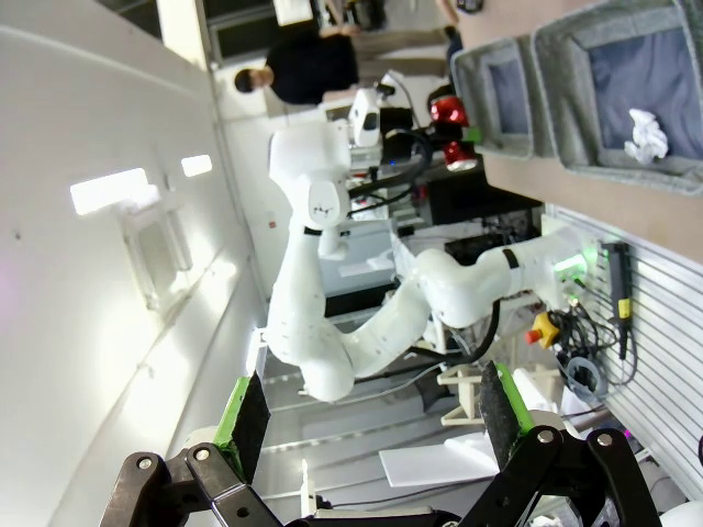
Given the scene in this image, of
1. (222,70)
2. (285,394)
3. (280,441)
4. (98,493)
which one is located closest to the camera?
(98,493)

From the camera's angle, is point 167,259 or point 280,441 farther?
point 280,441

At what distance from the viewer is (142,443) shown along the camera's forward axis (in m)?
2.110

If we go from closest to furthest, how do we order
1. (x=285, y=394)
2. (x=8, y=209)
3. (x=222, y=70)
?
(x=8, y=209)
(x=285, y=394)
(x=222, y=70)

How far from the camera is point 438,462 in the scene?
1.017m

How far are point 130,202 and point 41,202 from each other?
104.3cm

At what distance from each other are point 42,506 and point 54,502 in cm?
9.2

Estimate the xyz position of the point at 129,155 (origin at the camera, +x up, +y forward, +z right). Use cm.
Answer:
(95.4, 283.2, -177.7)

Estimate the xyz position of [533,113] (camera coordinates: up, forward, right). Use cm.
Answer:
(26.1, 57.6, 30.3)

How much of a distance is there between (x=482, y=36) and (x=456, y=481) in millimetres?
1005

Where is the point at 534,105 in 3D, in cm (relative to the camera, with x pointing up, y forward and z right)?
(27.4, 57.2, 30.4)

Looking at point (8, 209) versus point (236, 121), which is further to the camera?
point (236, 121)

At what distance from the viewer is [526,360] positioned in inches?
101.82

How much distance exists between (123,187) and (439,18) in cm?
291.5

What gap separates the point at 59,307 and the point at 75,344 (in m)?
0.213

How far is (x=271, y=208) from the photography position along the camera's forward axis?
598.8 centimetres

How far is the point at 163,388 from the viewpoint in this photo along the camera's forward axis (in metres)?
2.577

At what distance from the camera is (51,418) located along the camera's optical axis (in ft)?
4.670

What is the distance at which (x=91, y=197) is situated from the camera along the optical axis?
7.246ft

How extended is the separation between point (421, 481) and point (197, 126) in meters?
4.945

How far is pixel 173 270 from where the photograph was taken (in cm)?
326.4

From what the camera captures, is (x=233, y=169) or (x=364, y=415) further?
(x=233, y=169)

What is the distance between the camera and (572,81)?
0.494 meters
